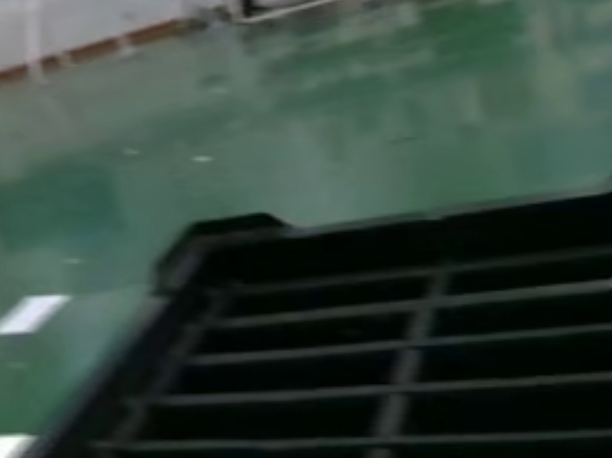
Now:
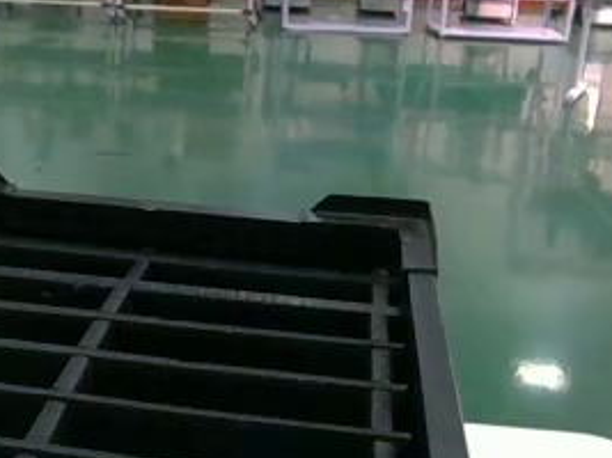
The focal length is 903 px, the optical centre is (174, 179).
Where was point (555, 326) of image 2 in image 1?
out of view
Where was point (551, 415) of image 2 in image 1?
out of view
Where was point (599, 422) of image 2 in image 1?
out of view
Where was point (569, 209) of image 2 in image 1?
out of view
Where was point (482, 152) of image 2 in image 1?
out of view
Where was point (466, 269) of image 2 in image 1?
out of view
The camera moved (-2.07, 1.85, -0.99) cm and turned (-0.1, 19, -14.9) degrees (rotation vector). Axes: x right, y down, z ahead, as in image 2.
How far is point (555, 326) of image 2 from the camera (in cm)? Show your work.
Match in image 1: out of view, so can't triangulate
Depth ≈ 233.8 cm
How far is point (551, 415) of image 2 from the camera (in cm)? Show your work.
Match in image 1: out of view, so can't triangulate
Depth ≈ 196.2 cm
